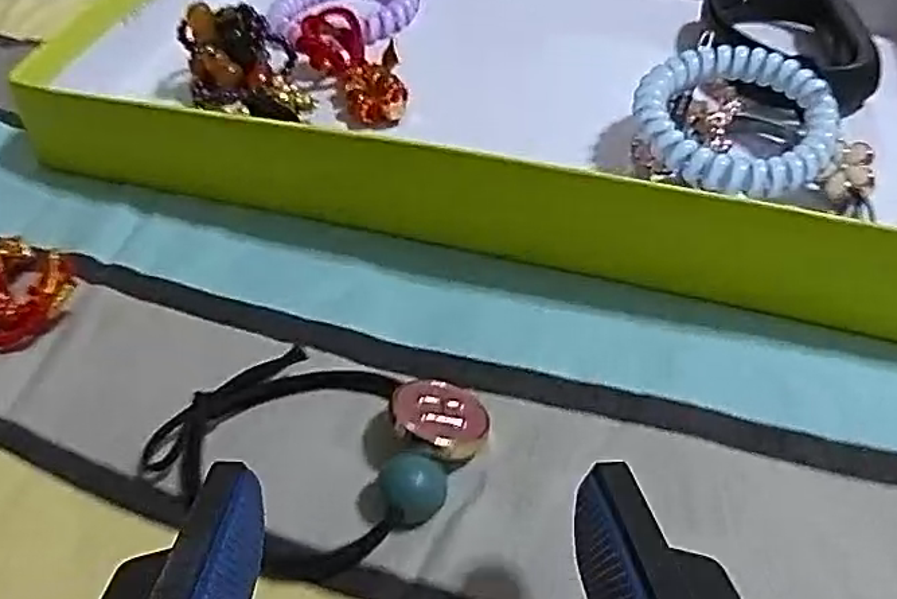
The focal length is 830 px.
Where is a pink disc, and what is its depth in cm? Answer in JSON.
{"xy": [440, 415], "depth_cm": 15.8}
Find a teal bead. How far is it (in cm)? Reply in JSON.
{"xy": [416, 486], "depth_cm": 14.8}
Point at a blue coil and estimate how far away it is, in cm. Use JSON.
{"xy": [736, 123], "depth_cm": 21.5}
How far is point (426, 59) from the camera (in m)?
0.26
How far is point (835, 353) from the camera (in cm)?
16.4
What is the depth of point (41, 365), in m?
0.19
